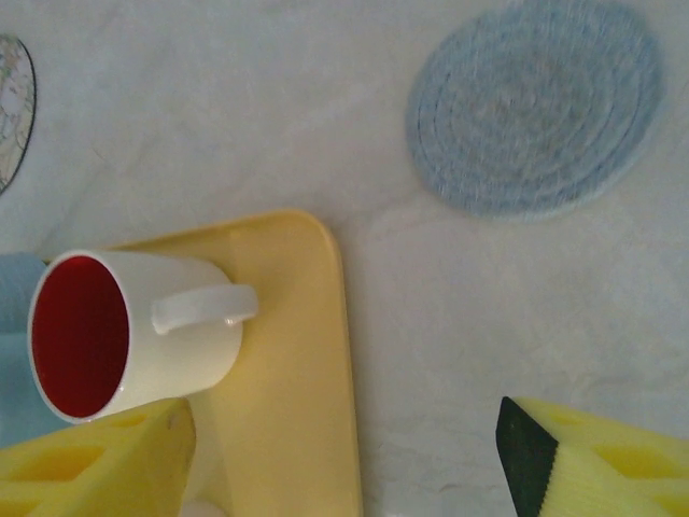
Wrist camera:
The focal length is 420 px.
Would going 8 inches forward take the gripper's fingertips beyond the tray @ (276, 425)? -> yes
From the camera's view, to reach the tray @ (276, 425), which way must the grey-blue woven coaster @ (534, 102) travel horizontally? -> left
Gripper fingertips to the red-lined cup @ (132, 329), straight line: at most 3 inches? -> no
To place the tray @ (276, 425) at the red-lined cup @ (132, 329), would a person move it down or up in the picture? -> up
Is the grey-blue woven coaster @ (534, 102) located up or down from the tray @ (276, 425), as seen in the picture? -> up
